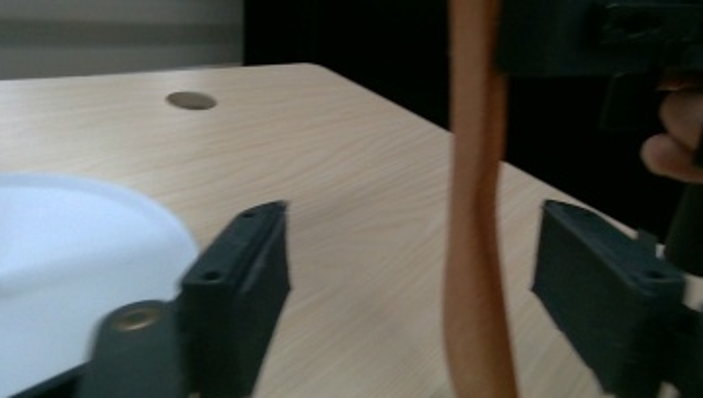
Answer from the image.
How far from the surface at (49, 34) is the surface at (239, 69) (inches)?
That's roughly 39.5 inches.
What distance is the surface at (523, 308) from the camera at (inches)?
Close to 11.2 inches.
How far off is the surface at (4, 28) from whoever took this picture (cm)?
It's about 113.8 centimetres away.
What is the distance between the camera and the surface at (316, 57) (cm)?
Approximately 140.9 centimetres.
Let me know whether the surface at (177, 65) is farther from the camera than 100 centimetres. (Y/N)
Y.
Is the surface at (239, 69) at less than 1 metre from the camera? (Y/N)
Y.
